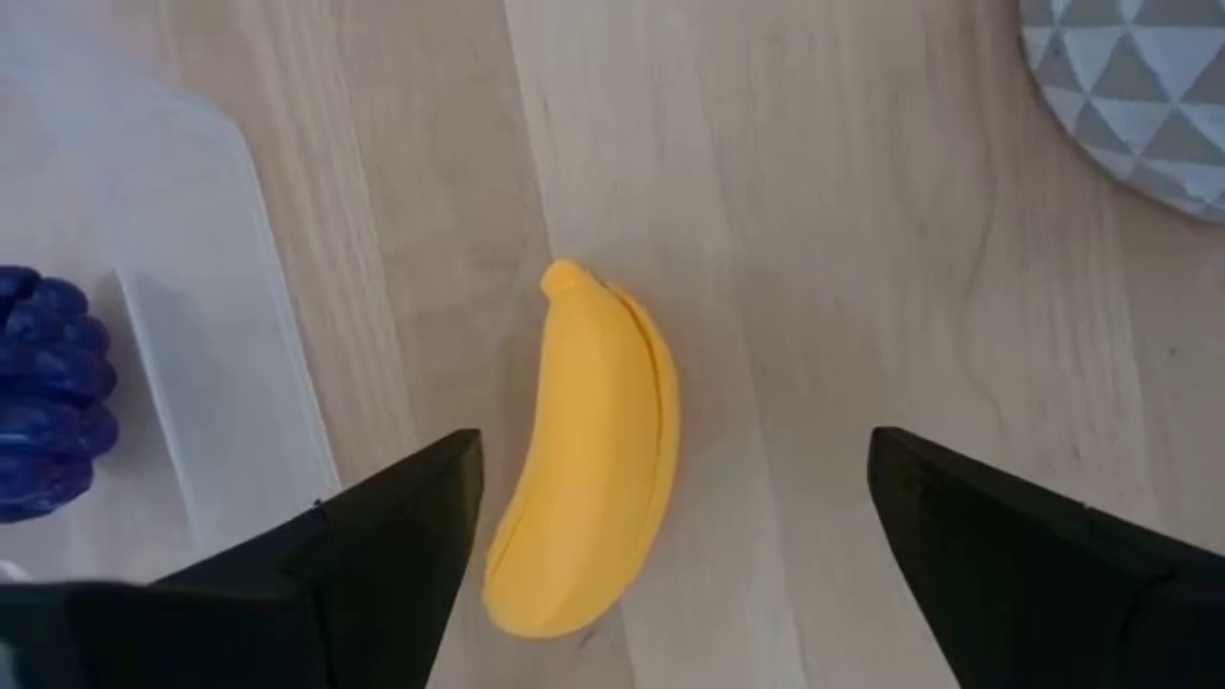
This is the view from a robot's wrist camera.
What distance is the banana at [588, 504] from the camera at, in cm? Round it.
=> 14 centimetres
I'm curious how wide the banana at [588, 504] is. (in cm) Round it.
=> 3 centimetres
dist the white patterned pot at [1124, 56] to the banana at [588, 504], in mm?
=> 143 millimetres
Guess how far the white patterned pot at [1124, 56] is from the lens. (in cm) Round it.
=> 12 centimetres
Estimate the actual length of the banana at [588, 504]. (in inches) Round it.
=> 3 inches
